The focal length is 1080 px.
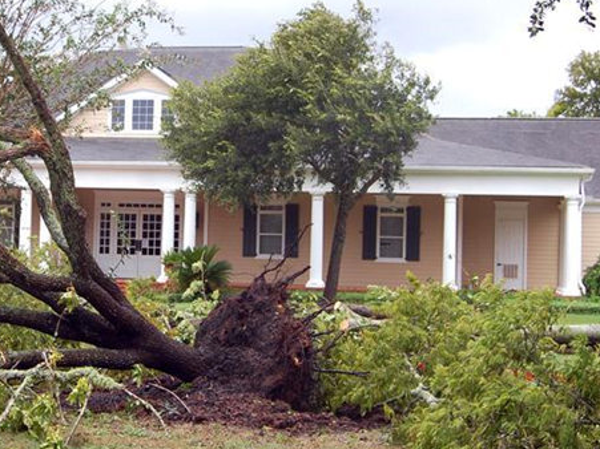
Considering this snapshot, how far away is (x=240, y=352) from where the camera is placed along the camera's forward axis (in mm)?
9361

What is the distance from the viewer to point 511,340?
260 inches

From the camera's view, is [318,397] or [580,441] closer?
[580,441]

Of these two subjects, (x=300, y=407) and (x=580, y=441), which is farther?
(x=300, y=407)

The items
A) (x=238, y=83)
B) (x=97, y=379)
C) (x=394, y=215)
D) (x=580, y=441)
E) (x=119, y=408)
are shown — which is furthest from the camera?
(x=394, y=215)

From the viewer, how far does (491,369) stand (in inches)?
259

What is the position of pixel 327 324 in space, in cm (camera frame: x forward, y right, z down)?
(999, 25, 92)

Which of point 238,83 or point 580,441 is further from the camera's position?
point 238,83

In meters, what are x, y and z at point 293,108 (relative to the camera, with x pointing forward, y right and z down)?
(24.23, -0.15, -2.61)

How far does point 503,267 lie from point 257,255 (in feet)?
21.8

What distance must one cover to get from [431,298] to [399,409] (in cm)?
93

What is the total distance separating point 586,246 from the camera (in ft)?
95.1

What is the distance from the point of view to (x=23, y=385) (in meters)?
6.94

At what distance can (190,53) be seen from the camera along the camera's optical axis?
30.4 meters

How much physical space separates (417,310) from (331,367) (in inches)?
42.2

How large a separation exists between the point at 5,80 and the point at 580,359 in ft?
30.6

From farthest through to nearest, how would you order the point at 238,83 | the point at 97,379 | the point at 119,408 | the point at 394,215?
the point at 394,215
the point at 238,83
the point at 119,408
the point at 97,379

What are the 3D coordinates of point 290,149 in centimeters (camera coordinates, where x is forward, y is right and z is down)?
(2358, -21, -164)

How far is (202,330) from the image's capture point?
9.71 m

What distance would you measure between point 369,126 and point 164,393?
14993 mm

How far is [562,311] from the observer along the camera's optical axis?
6996mm

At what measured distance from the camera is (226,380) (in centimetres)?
933

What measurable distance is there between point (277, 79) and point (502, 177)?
6.50 metres
